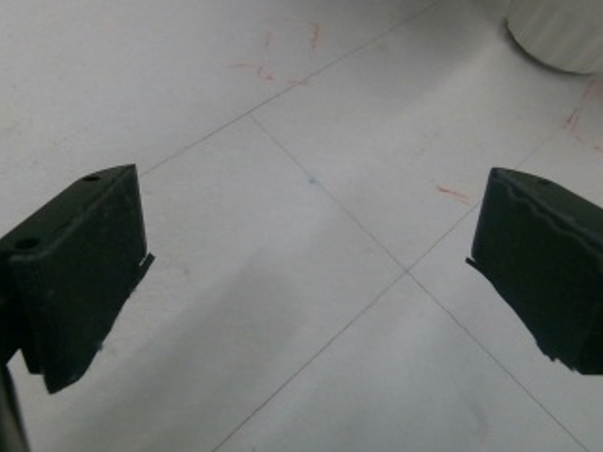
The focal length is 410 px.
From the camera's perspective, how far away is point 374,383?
0.13 metres

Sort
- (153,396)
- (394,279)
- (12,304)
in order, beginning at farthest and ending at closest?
(394,279)
(153,396)
(12,304)

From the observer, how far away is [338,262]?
0.15m

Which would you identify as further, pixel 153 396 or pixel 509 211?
pixel 153 396

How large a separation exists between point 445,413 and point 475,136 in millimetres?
118

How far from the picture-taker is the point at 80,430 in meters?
0.11

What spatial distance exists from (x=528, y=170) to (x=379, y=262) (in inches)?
3.29

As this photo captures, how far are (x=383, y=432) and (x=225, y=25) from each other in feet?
0.61

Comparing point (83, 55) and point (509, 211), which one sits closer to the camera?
point (509, 211)

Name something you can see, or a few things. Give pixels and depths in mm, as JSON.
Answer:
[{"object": "cup", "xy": [586, 31], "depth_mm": 185}]

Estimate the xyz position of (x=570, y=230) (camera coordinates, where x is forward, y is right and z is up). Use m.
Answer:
(0.074, 0.047, -0.001)

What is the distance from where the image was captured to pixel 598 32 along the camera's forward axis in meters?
0.18

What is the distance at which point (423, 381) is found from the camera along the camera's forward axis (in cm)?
13.3

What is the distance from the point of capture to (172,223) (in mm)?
147

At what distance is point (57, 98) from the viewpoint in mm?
165

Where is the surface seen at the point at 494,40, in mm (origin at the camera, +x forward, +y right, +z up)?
(217, 101, 97)

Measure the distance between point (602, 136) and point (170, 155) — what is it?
0.19 m

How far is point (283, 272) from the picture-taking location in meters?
0.14
